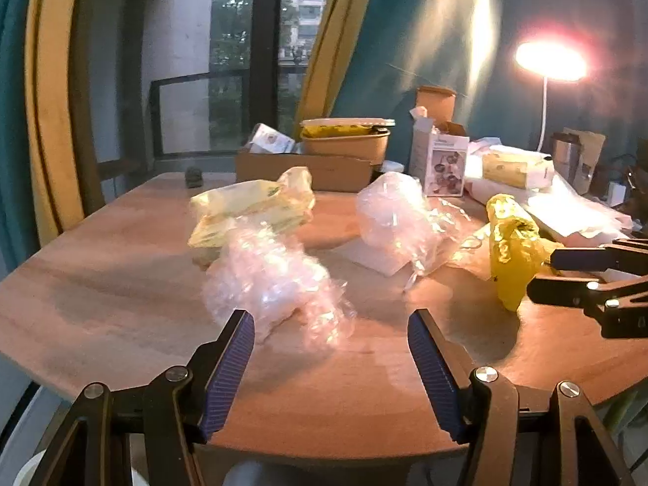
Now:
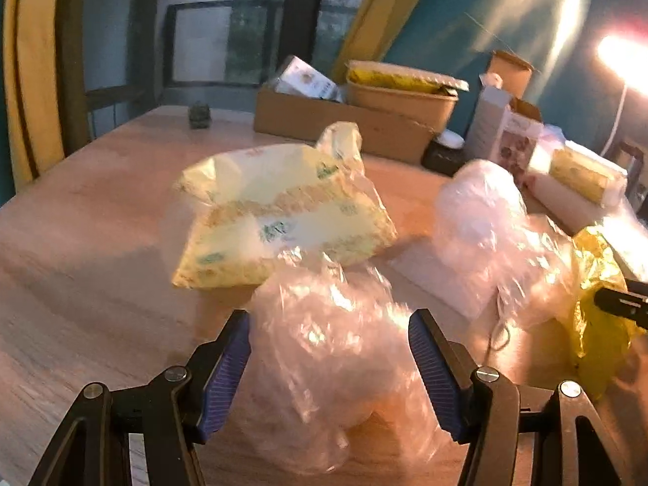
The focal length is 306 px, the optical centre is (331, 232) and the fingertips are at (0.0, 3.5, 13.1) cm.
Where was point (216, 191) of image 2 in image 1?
[212, 208]
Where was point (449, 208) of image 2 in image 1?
[363, 207]
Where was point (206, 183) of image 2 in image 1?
[204, 205]
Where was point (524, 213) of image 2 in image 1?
[422, 200]
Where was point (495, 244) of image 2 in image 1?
[397, 223]
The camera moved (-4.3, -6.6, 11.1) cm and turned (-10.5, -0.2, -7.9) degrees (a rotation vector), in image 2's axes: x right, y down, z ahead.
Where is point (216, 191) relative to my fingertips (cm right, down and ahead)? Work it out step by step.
In image 1: (212, 208)
Lens distortion: small
With the camera's turn undone = (212, 208) rotated by (10.5, 0.2, 7.9) degrees = (217, 133)
Disparity in y = 133 - 191 = -58 px
Pixels from centre = 133 - 232 = -99 px
Depth = (focal length * move down - pixels from centre * move ahead) / disparity = (306 * (-6.6) - (-99) * 11.1) / (-58) = (-2019.6 - (-1098.9)) / (-58) = -920.7 / (-58) = 15.9 cm
Right of the camera ~ -6.3 cm
Down from the camera ~ -2.3 cm
Offset = (right, down, depth) - fingertips = (-6.3, -2.3, 15.9) - (0.0, 3.5, 13.1) = (-6.3, -5.8, 2.8) cm
Between the fingers? no
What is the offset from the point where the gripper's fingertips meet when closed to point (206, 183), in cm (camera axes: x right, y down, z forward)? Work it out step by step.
In image 1: (204, 205)
Lens distortion: small
With the camera's turn undone = (204, 205) rotated by (10.5, 0.2, 7.9) degrees = (209, 129)
Disparity in y = 129 - 183 = -54 px
Pixels from centre = 129 - 232 = -103 px
Depth = (focal length * move down - pixels from centre * move ahead) / disparity = (306 * (-6.6) - (-103) * 11.1) / (-54) = (-2019.6 - (-1143.3)) / (-54) = -876.3 / (-54) = 16.2 cm
Right of the camera ~ -7.1 cm
Down from the camera ~ -2.8 cm
Offset = (right, down, depth) - fingertips = (-7.1, -2.8, 16.2) - (0.0, 3.5, 13.1) = (-7.1, -6.3, 3.1) cm
Between the fingers? no
